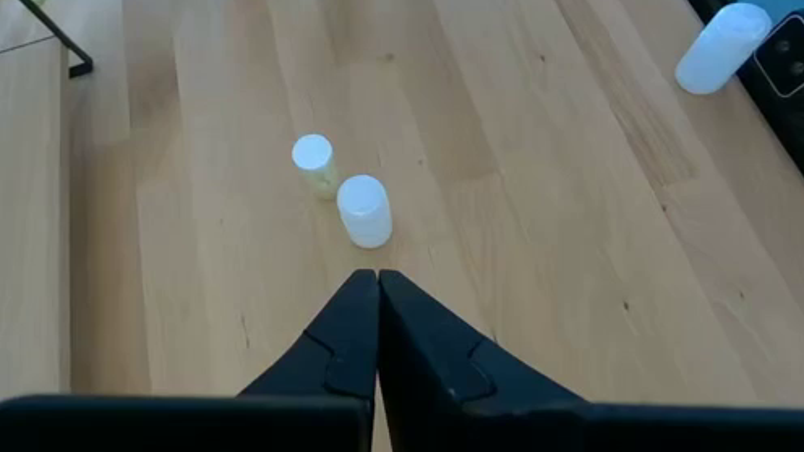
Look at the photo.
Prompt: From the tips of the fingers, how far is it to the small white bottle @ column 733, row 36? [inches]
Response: 14.3 inches

